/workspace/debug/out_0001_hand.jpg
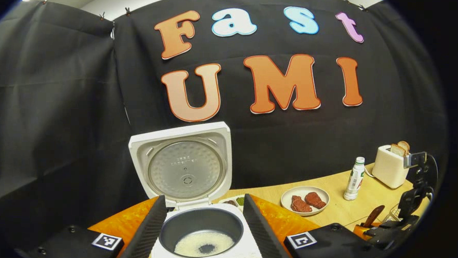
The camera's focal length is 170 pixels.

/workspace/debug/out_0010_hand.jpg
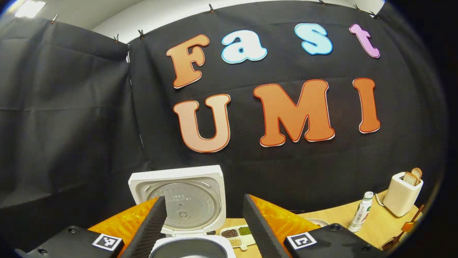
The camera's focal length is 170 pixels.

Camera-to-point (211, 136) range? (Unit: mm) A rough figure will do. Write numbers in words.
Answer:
Eight hundred eighteen millimetres
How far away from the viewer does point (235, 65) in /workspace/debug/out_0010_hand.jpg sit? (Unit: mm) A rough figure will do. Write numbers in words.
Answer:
Seven hundred sixty-four millimetres
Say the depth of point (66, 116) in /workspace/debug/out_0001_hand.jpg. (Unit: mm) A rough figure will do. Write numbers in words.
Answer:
Four hundred twenty-four millimetres
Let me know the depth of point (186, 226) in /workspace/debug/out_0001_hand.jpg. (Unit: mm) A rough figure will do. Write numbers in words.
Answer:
Three hundred sixty-nine millimetres
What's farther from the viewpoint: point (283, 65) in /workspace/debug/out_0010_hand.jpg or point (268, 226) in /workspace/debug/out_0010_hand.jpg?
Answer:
Point (283, 65) in /workspace/debug/out_0010_hand.jpg
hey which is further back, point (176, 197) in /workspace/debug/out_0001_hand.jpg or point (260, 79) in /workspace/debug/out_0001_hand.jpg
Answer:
Point (260, 79) in /workspace/debug/out_0001_hand.jpg
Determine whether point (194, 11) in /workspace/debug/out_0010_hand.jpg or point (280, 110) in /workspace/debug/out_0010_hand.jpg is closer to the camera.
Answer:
Point (280, 110) in /workspace/debug/out_0010_hand.jpg
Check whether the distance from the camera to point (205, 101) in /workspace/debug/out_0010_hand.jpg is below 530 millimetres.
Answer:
No
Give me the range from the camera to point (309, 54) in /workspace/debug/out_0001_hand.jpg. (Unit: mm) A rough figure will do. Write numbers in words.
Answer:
Six hundred seventy-seven millimetres
